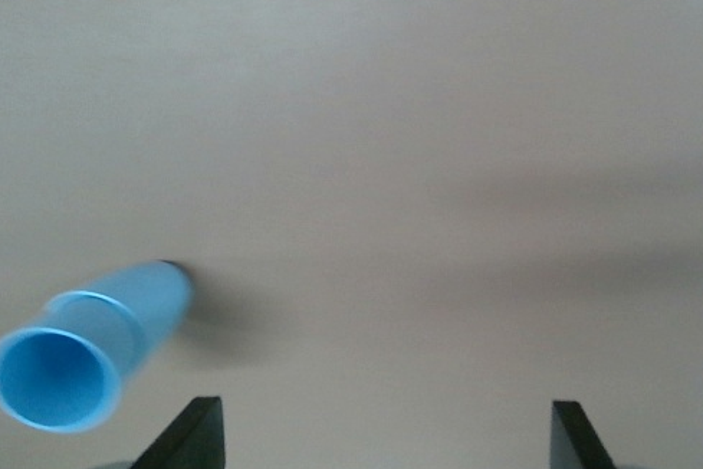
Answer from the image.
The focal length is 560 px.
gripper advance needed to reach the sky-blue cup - 9.0 in.
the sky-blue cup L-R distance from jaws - 10.0 in to the left.
